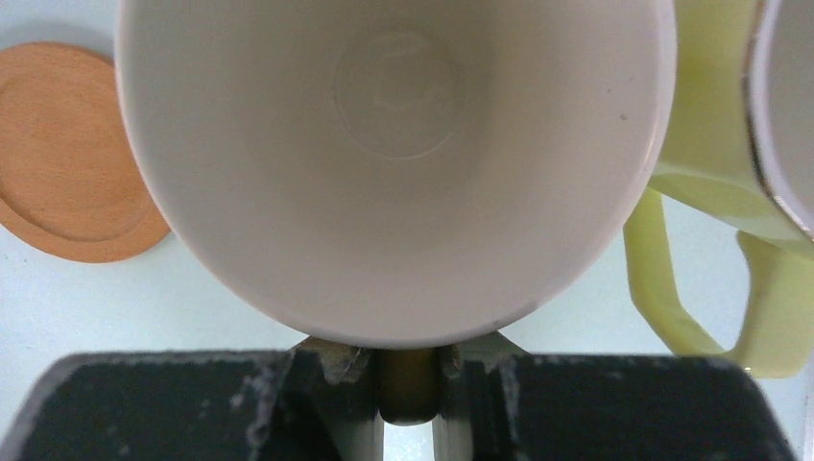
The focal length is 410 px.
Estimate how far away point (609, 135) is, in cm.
7.2
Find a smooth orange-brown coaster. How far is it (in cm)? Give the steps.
Position in the image: (77, 206)
Opposite edges: (84, 50), (84, 261)
Apparent span = 261 - 50 = 211 px
True span ≈ 8.9 cm
Depth = focal length × true span / apparent span = 410 × 8.9 / 211 = 17.3 cm
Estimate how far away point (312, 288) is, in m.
0.076
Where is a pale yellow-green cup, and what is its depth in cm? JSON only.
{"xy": [736, 160], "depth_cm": 6.5}
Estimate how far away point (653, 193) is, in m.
0.133
